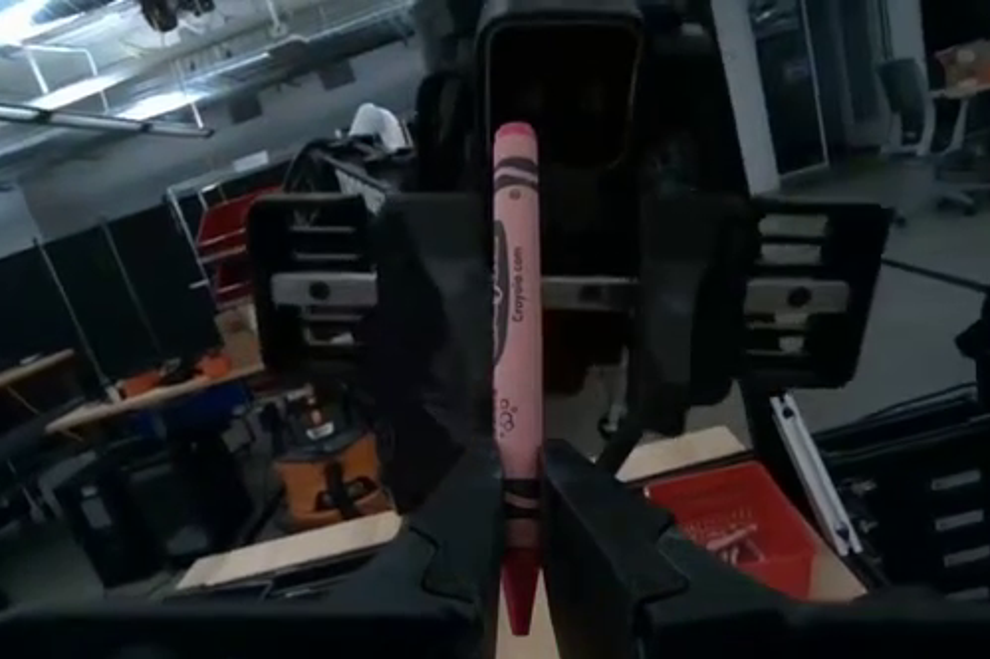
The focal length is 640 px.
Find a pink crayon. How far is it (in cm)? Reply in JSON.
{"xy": [518, 288], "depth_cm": 11.6}
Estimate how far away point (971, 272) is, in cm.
302.1
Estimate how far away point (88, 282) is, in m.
4.058
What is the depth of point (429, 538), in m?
0.070
